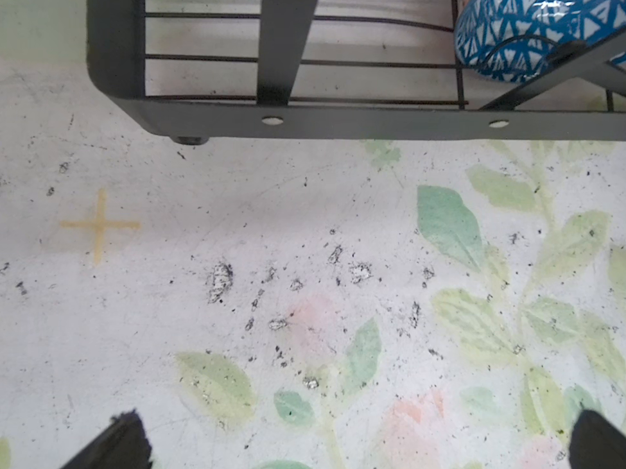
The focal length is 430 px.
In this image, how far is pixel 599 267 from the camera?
9.54 inches

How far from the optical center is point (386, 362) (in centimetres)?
22.9

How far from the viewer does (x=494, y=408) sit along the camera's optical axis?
0.235 m

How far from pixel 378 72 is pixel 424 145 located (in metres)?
0.045

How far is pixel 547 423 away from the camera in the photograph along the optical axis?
9.39 inches

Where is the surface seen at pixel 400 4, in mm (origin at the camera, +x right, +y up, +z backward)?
(49, 120, -228)

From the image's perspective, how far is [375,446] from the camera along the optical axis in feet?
0.748

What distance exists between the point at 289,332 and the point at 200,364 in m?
0.043

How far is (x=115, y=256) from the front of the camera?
215 millimetres

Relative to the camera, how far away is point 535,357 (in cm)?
23.8

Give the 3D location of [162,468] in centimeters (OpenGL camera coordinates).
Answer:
(-6.7, -9.9, -21.8)

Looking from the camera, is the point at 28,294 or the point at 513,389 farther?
the point at 513,389

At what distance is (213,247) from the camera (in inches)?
8.63

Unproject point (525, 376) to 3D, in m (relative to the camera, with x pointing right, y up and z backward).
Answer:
(0.120, -0.074, -0.237)

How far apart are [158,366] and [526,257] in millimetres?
198

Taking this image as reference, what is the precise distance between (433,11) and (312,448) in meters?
0.226

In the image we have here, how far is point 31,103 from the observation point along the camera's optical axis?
0.211 metres

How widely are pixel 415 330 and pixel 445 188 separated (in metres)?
0.074

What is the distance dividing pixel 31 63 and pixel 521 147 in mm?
252
